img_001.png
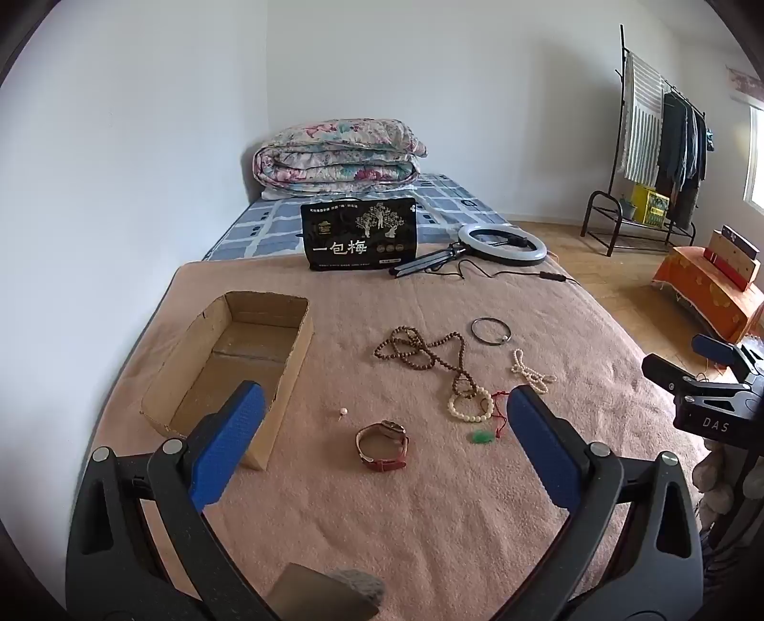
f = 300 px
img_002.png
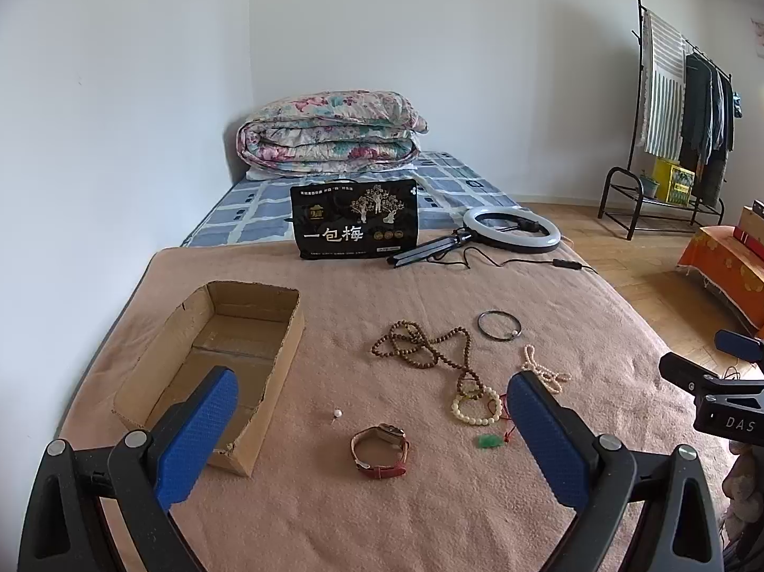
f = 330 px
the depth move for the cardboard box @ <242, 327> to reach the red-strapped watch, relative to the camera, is closer
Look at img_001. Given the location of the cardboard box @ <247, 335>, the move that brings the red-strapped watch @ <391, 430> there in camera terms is 230 millimeters left, 90 millimeters up and 135 millimeters forward.
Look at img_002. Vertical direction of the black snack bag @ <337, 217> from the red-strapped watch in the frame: up
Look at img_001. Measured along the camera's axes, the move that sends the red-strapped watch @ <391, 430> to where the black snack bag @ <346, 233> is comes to 84 millimeters left, 283 millimeters up and 281 millimeters forward.
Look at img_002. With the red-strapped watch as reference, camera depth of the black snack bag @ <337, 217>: farther.
